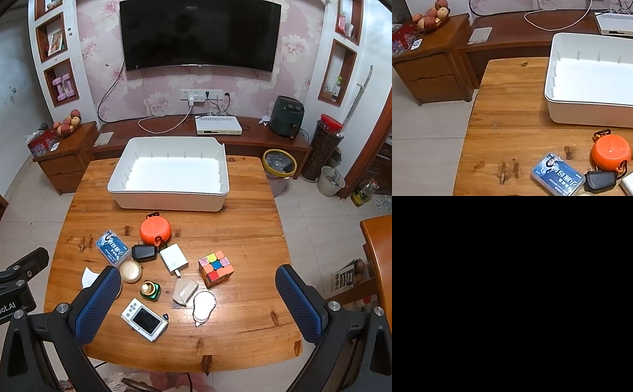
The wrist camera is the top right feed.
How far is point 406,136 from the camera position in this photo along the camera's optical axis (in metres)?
1.408

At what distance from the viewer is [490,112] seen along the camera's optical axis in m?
0.527

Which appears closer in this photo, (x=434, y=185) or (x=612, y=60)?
(x=612, y=60)

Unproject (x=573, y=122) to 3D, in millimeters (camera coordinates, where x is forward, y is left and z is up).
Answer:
(450, -128, -49)

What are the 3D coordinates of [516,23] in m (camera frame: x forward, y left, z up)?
(1.381, -0.007, 0.488)

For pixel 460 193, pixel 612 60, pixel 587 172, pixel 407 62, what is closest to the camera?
pixel 587 172

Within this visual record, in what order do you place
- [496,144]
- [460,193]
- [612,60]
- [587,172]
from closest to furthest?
[587,172], [460,193], [496,144], [612,60]

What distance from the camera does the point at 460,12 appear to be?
56.35 inches

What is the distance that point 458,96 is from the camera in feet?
4.876

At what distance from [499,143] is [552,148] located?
0.112 metres

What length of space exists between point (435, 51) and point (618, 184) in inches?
44.47

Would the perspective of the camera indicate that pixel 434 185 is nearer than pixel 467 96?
Yes

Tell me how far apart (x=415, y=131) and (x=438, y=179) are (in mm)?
442

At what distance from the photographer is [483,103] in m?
0.550

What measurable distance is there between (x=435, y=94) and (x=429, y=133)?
27.3cm

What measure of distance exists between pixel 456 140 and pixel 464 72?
1.376 ft

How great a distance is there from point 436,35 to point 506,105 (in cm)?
95.0

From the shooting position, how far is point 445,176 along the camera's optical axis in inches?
45.06

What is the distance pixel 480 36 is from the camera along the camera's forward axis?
1347mm

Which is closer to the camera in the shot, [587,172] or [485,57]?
[587,172]

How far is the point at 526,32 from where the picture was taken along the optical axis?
1280 millimetres

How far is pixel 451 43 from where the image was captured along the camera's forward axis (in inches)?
47.23

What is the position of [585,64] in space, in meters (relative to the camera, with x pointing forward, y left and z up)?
(0.572, -0.192, 0.096)
